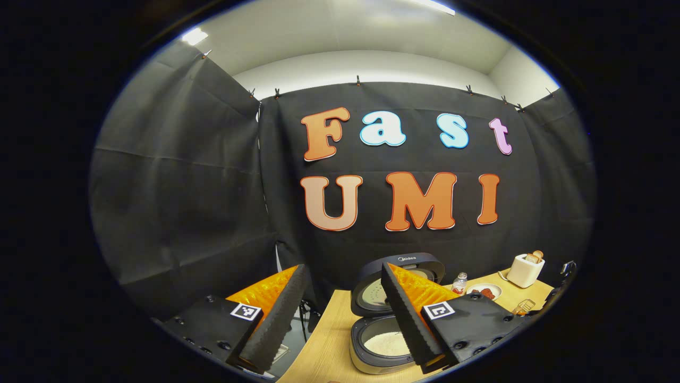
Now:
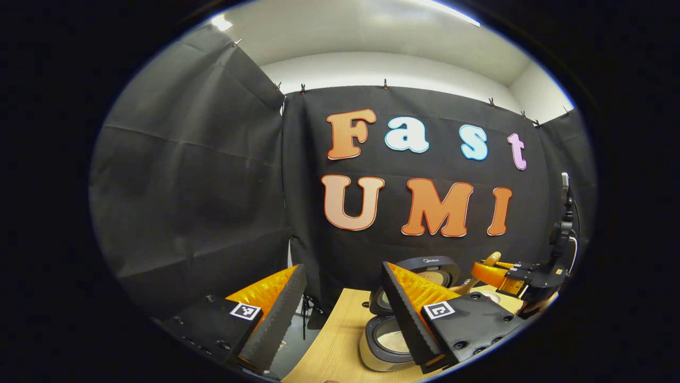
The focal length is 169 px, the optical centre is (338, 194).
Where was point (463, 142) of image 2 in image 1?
[442, 131]
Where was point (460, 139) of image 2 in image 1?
[439, 128]
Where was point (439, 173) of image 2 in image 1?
[419, 165]
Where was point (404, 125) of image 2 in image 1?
[378, 120]
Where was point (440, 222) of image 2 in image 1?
[425, 215]
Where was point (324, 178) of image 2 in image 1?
[302, 181]
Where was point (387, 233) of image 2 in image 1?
[370, 231]
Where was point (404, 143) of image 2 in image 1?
[380, 137]
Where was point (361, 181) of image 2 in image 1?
[339, 180]
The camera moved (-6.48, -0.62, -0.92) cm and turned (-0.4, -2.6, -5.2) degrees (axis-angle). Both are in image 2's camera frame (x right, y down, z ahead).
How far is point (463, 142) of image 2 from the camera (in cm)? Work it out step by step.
In image 1: (442, 131)
Lens distortion: too large to triangulate
Depth by eye ≈ 69.1 cm
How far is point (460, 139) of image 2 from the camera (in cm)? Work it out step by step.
In image 1: (439, 128)
Lens distortion: too large to triangulate
Depth by eye ≈ 69.5 cm
